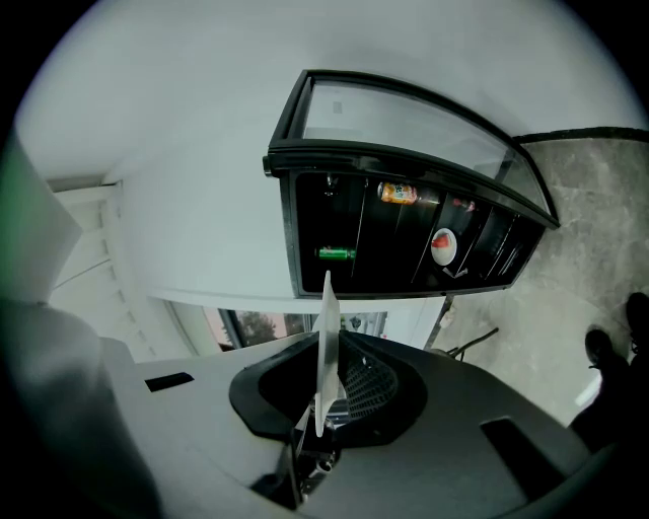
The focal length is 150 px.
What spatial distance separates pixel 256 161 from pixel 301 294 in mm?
614

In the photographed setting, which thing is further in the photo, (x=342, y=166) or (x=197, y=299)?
(x=197, y=299)

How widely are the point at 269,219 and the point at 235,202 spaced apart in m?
0.191

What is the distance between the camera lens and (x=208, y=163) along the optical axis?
1.838 feet

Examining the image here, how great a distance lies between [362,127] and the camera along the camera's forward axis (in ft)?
0.808

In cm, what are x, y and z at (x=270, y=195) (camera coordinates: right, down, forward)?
(-27.5, -29.1, 64.3)

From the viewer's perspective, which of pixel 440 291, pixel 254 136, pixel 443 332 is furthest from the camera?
pixel 443 332

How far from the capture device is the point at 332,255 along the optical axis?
507 mm

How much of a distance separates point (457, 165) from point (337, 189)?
23.8cm

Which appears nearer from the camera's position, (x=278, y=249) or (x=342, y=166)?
(x=342, y=166)

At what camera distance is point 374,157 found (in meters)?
0.199

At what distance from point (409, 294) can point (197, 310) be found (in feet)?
5.372

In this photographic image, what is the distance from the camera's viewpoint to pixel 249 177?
60.8cm

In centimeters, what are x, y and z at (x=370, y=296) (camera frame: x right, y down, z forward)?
(11.7, 11.0, 43.6)

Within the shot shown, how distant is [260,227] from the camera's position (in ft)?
2.277

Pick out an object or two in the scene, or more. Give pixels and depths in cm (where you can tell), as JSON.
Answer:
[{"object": "plate", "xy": [326, 335]}, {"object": "green can", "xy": [335, 252], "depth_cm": 50.4}]

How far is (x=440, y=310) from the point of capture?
93.4 centimetres

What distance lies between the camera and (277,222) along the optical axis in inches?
27.17
